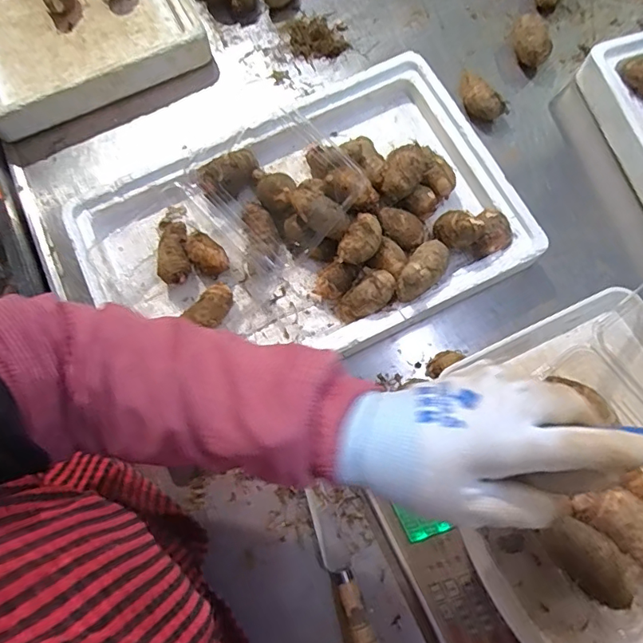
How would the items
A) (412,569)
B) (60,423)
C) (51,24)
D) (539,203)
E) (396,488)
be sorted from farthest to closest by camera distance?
1. (51,24)
2. (539,203)
3. (412,569)
4. (60,423)
5. (396,488)

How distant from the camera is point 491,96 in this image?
0.615m

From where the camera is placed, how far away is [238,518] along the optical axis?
19.88 inches

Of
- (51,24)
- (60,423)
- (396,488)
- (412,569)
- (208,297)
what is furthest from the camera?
(51,24)

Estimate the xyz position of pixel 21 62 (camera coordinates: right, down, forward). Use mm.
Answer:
(-422, -364, 696)

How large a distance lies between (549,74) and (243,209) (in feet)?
1.482

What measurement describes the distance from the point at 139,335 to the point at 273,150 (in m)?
0.378

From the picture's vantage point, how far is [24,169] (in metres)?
0.661

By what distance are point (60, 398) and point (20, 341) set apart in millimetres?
41

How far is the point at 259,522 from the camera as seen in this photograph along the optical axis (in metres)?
0.503

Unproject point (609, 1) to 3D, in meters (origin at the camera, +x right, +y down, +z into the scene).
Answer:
(0.402, -0.446, 0.691)

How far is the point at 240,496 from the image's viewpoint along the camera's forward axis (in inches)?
20.16

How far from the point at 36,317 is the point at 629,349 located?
461mm

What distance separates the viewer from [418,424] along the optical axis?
10.91 inches

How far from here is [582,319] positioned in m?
0.431

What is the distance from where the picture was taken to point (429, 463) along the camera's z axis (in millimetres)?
266

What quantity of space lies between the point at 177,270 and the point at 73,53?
397 millimetres

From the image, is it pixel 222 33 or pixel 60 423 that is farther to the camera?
pixel 222 33

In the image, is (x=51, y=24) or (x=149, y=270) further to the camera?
(x=51, y=24)

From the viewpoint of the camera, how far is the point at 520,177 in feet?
1.997

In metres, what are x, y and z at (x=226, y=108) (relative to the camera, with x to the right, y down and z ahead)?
(-0.133, -0.297, 0.693)

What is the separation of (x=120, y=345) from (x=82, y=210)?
341 millimetres

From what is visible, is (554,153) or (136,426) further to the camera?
(554,153)
